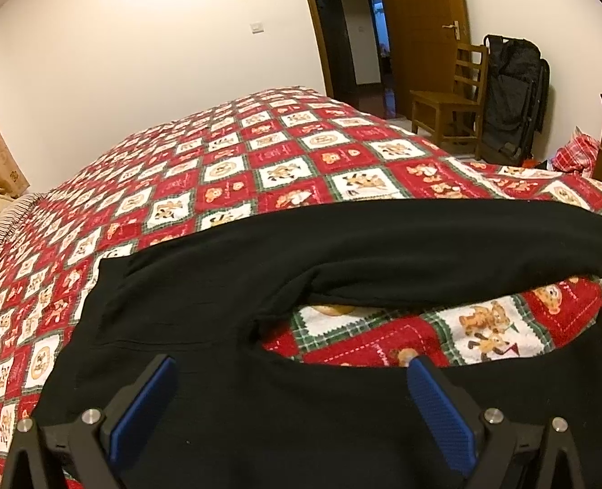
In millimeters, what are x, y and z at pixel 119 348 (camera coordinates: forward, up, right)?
(216, -98, -181)

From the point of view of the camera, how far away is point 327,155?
44.8 centimetres

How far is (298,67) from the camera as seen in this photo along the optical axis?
6.384ft

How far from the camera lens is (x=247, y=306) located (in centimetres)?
22.6

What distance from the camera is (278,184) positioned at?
1.318ft

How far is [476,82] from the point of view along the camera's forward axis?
1342 mm

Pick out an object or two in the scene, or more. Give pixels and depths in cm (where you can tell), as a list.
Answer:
- black pants (299, 422): 14.7 cm
- red patchwork quilt (281, 160): 46.8 cm
- striped pillow (1, 237)

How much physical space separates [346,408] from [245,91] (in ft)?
7.432

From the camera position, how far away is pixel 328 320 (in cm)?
21.5

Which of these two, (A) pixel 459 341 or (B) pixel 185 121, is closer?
(A) pixel 459 341

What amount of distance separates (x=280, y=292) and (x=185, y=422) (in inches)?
5.09

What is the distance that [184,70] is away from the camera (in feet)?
5.446

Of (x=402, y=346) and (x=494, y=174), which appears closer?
(x=402, y=346)

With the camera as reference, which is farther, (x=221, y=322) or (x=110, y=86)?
(x=110, y=86)

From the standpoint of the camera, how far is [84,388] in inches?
7.23

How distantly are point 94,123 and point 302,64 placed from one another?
1.709m

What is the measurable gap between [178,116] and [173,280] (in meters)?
2.037

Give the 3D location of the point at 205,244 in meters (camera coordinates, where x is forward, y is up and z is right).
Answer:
(0.310, 0.002, -0.111)
